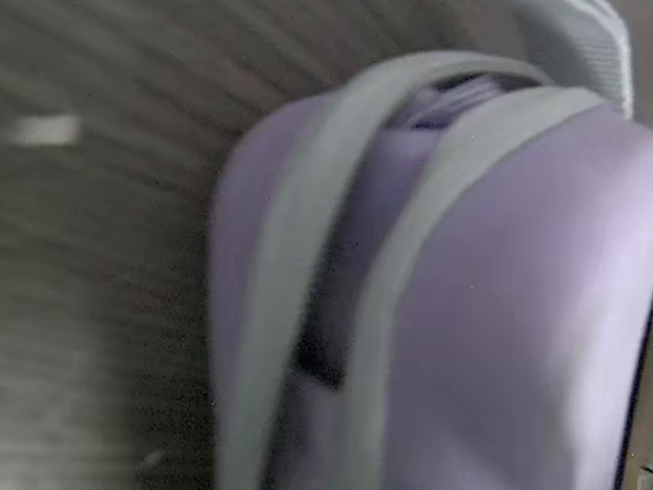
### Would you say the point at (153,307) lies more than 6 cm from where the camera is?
yes

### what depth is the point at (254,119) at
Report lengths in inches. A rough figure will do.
4 in

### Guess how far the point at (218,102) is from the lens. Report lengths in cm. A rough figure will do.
9 cm

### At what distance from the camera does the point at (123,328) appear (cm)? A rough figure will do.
9 cm

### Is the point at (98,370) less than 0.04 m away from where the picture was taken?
no

